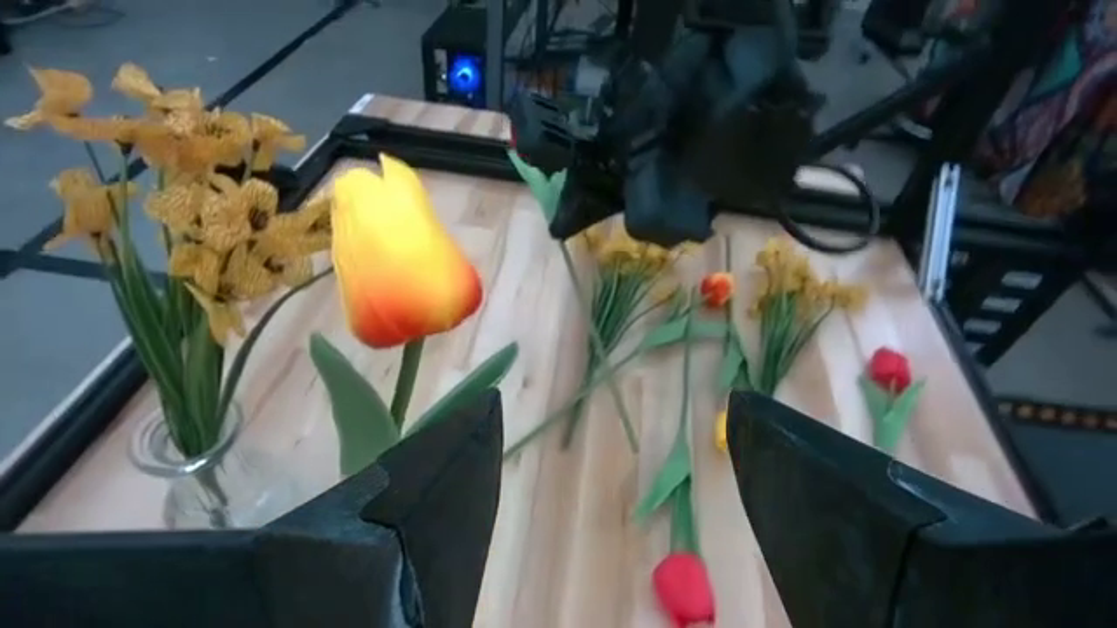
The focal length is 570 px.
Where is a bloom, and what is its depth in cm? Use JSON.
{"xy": [409, 281], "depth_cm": 12.6}
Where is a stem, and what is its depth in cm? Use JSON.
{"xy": [405, 368], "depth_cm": 15.2}
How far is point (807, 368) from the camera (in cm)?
54.4
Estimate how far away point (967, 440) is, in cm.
50.0
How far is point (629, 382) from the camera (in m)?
0.508
